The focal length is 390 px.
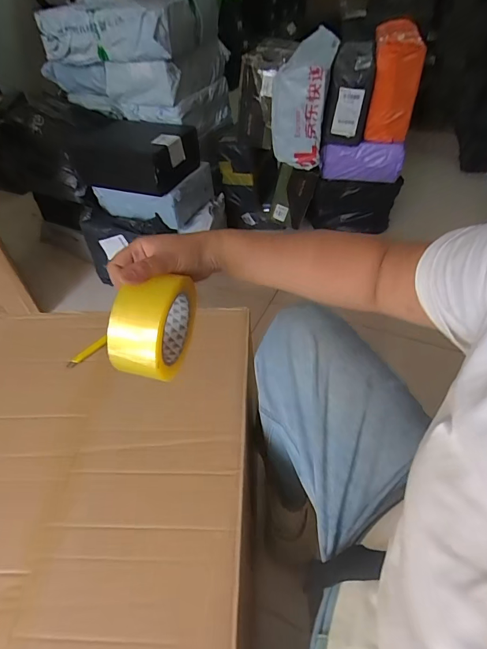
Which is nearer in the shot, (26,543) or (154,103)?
(26,543)

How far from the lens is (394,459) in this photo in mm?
458

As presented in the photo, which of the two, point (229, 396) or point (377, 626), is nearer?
point (377, 626)

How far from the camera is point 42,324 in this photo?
0.817m

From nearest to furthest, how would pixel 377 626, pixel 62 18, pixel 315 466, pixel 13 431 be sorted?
pixel 377 626, pixel 315 466, pixel 13 431, pixel 62 18

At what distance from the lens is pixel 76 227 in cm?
149.9

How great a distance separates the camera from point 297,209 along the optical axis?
1477 mm

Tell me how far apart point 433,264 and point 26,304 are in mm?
1290

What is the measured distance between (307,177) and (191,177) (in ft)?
1.310

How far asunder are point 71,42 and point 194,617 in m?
1.604

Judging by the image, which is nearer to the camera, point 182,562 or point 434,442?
point 434,442

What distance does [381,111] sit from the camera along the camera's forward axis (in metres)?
1.222

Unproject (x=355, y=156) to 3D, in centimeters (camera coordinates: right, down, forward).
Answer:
(37.7, -56.8, 131.1)

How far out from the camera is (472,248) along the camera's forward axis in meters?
0.314

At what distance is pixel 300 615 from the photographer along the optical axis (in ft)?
2.415

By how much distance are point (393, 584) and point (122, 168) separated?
4.149 ft

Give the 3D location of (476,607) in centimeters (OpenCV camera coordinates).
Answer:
(12.0, 14.6, 20.0)

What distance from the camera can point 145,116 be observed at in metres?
1.365

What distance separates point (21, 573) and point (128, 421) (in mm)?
235

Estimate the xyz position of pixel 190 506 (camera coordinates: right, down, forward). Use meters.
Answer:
(-0.073, 0.253, 0.540)

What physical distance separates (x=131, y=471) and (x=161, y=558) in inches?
5.25

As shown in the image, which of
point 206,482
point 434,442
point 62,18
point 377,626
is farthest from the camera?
point 62,18

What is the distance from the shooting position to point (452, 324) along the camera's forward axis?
1.155 ft
